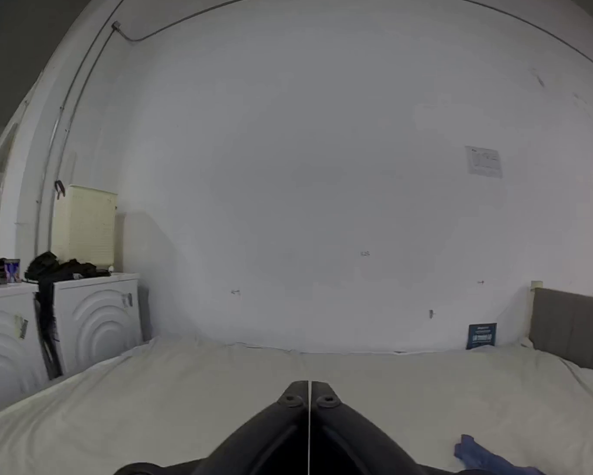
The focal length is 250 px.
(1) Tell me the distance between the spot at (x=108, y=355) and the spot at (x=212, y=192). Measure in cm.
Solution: ~103.5cm
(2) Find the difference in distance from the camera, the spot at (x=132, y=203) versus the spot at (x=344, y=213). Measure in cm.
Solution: ~30.4cm
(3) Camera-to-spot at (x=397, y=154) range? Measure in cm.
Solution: ~113.1cm
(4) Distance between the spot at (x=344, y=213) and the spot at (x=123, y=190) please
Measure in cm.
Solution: ~153.1cm
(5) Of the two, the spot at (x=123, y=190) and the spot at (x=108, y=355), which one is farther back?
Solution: The spot at (x=123, y=190)
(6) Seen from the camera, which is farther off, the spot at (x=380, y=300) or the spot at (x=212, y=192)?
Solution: The spot at (x=212, y=192)
